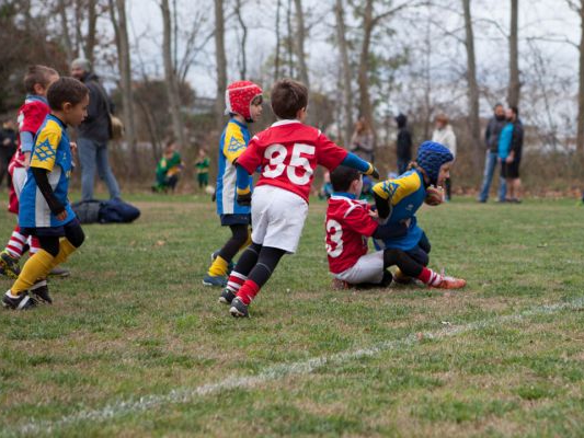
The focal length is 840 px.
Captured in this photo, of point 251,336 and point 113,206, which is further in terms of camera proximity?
point 113,206

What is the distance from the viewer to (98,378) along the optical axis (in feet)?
12.1

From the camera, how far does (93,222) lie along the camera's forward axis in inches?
506

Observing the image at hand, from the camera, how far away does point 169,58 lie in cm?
2869

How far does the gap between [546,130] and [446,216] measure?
508 inches

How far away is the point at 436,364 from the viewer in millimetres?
3850

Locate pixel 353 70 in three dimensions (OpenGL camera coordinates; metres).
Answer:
(2.96, 7.16, -40.52)

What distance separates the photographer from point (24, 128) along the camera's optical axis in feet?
23.4

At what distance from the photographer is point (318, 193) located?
908 inches

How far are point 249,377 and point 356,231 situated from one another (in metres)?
2.76

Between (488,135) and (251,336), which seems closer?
(251,336)

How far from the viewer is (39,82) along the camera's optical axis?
7.13 m

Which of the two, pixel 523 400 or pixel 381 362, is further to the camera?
pixel 381 362

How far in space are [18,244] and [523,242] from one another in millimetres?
5484

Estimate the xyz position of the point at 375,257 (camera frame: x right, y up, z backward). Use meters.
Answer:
(0.63, -0.29, -6.34)

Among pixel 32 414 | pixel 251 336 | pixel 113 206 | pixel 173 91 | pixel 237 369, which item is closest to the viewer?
pixel 32 414

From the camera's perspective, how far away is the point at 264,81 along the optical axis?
1890 inches

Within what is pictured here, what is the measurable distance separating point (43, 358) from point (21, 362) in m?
0.11

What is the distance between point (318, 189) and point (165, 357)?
19.8m

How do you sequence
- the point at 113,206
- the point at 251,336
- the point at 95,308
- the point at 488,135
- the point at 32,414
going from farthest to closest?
the point at 488,135 > the point at 113,206 > the point at 95,308 > the point at 251,336 > the point at 32,414

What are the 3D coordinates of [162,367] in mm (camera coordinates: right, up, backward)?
(-599, -688, -3912)

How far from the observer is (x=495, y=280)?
6567mm

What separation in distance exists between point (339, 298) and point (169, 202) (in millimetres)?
13989
